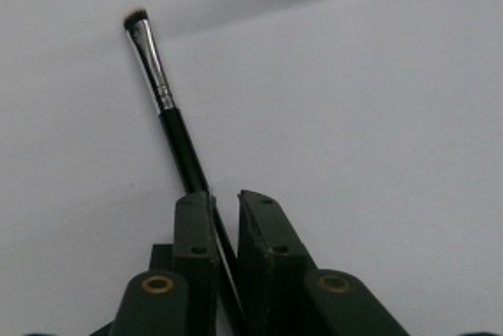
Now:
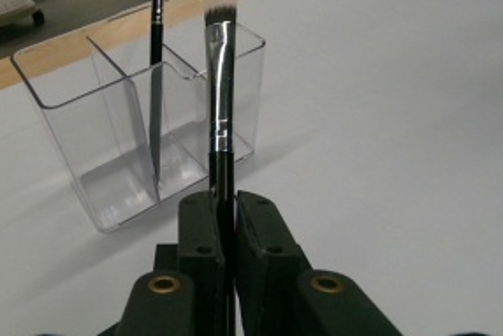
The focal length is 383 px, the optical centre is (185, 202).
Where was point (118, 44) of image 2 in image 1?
out of view
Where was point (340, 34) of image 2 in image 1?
out of view
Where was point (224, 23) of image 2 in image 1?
moved
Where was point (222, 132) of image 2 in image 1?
moved
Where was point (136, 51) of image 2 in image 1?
out of view
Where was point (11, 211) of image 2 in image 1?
out of view
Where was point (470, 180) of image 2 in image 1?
out of view
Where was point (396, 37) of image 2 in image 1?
out of view
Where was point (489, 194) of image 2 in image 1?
out of view
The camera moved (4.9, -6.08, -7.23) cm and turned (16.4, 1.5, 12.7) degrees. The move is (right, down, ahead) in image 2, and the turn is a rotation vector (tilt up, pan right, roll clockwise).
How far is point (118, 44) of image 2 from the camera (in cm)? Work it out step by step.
Match in image 1: out of view, so can't triangulate
Depth ≈ 22.8 cm
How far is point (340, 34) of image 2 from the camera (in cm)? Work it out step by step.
Match in image 1: out of view, so can't triangulate
Depth ≈ 36.9 cm
